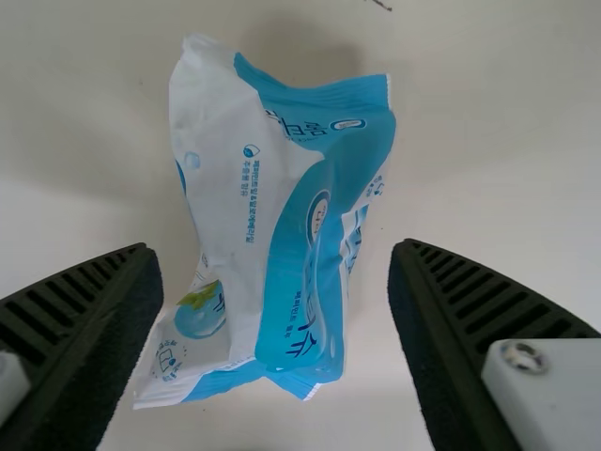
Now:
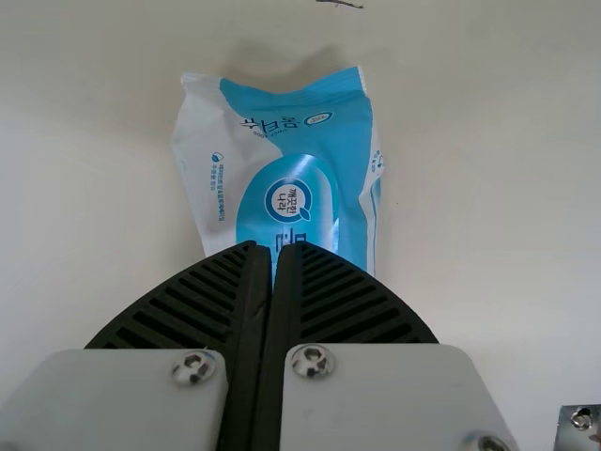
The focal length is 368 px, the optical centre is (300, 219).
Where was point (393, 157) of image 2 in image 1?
[391, 183]
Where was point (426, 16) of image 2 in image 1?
[456, 38]
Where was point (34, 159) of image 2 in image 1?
out of view
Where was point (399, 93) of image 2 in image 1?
[411, 115]
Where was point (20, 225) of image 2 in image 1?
out of view
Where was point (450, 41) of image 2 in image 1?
[472, 72]
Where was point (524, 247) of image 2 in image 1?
hidden
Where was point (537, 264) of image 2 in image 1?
hidden
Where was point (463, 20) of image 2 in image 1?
[489, 53]
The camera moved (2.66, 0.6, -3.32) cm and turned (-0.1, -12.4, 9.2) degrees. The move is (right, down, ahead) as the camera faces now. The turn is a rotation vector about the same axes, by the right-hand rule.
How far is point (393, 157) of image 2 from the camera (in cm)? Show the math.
Same point in image 1: (391, 183)
Lens distortion: small
Without the rotation = (391, 183) rotated by (0.1, 12.4, -9.2) degrees = (474, 157)
Disparity in x = 474 - 393 = 81 px
Pixels from centre = 474 - 300 = 174 px
Depth = (focal length * move right - pixels from centre * move ahead) / disparity = (368 * 2.66 - 174 * (-3.32)) / 81 = (978.88 - (-577.68)) / 81 = 1556.56 / 81 = 19.2 cm
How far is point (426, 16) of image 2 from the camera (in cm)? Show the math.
Same point in image 1: (456, 38)
Lens distortion: small
Without the rotation = (456, 38) rotated by (0.1, 12.4, -9.2) degrees = (524, -16)
Disparity in x = 524 - 426 = 98 px
Pixels from centre = 524 - 300 = 224 px
Depth = (focal length * move right - pixels from centre * move ahead) / disparity = (368 * 2.66 - 224 * (-3.32)) / 98 = (978.88 - (-743.68)) / 98 = 1722.56 / 98 = 17.6 cm
